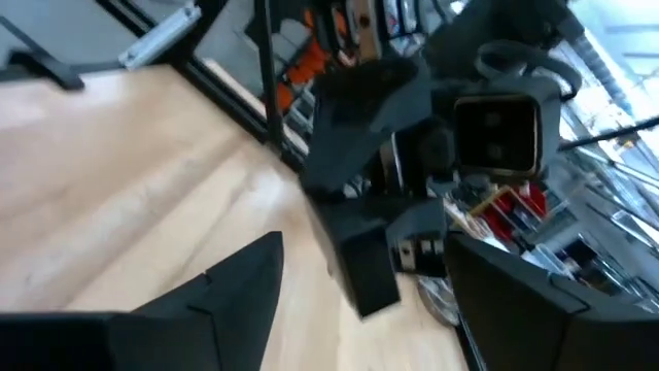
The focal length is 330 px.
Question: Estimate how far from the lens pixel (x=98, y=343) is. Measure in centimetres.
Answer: 3.5 centimetres from the camera.

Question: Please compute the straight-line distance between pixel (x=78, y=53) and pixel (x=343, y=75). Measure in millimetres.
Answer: ~409 millimetres

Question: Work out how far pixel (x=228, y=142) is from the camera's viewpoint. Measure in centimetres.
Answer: Looks like 52.6 centimetres.

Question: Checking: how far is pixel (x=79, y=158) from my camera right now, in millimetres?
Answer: The camera is 298 millimetres from pixel (x=79, y=158).

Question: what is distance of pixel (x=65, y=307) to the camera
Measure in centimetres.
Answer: It's 21.1 centimetres away.

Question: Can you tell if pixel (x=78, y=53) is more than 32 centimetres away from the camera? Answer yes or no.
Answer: Yes

